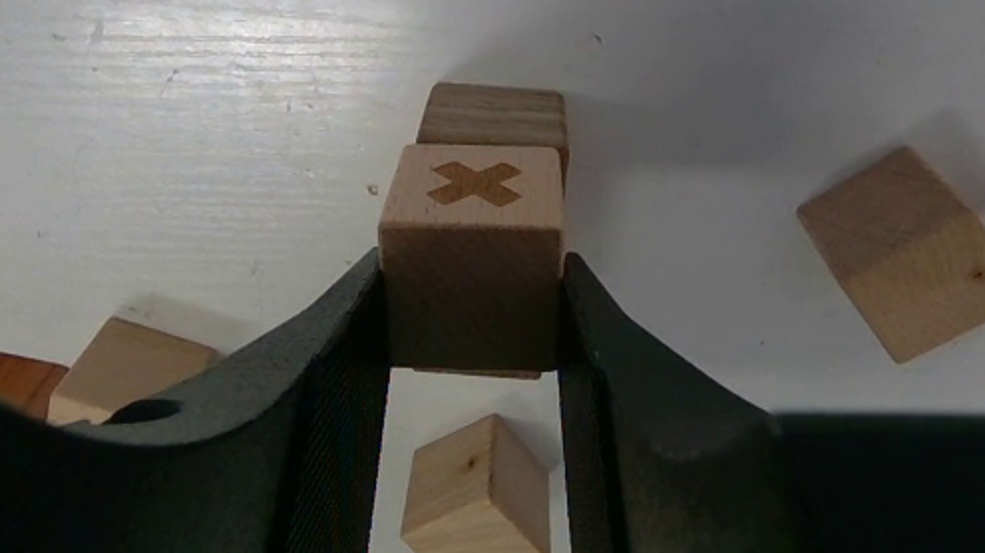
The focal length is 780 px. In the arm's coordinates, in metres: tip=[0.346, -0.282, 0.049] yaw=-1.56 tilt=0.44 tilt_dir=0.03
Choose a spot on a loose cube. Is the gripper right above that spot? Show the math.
Loose cube: pixel (474, 502)
Spot straight below the gripper: (475, 260)
Gap right in the picture ≈ -0.002 m
Gap up in the picture ≈ -0.081 m
Picture right, in the arm's axes = (cos(yaw), sin(yaw)) = (cos(-1.56), sin(-1.56)) = (0.011, -1.000)
Picture up, in the arm's axes = (-sin(yaw), cos(yaw)) = (1.000, 0.011)
Move = gap right × picture right + gap up × picture up = -0.002 × (0.011, -1.000) + (-0.081) × (1.000, 0.011) = (-0.081, 0.001) m
Target = tip + move = (0.346, -0.282) + (-0.081, 0.001) = (0.265, -0.281) m
Length of the move = √((-0.081)² + 0.001²) = 0.081 m
Lined up (within 0.02 m)? 0.081 ≥ 0.02, so no
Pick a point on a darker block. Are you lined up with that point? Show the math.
Darker block: pixel (494, 112)
Spot straight below the gripper: (475, 260)
Gap right in the picture ≈ 0.003 m
Gap up in the picture ≈ 0.020 m
Picture right, in the arm's axes = (cos(yaw), sin(yaw)) = (cos(-1.56), sin(-1.56)) = (0.011, -1.000)
Picture up, in the arm's axes = (-sin(yaw), cos(yaw)) = (1.000, 0.011)
Move = gap right × picture right + gap up × picture up = 0.003 × (0.011, -1.000) + 0.020 × (1.000, 0.011) = (0.020, -0.003) m
Target = tip + move = (0.346, -0.282) + (0.020, -0.003) = (0.366, -0.285) m
Length of the move = √(0.020² + (-0.003)²) = 0.02022 m
Lined up (within 0.02 m)? 0.02022 ≥ 0.02, so no
